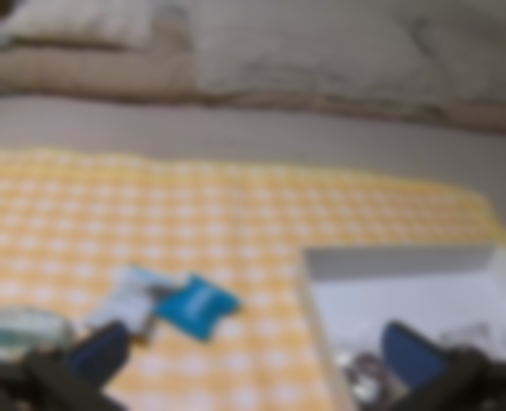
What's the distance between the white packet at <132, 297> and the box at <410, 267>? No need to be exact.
13 inches
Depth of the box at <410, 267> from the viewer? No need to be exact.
18 inches
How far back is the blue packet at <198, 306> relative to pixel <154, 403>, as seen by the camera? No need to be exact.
3 inches
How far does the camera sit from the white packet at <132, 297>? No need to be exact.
14 inches
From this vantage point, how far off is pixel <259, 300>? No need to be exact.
16 inches
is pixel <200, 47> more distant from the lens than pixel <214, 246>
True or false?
True
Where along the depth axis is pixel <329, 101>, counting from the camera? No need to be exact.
36 inches
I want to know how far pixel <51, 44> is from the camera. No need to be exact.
30 inches
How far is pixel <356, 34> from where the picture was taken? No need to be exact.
39 inches
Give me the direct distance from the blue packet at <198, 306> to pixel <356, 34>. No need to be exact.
36 inches
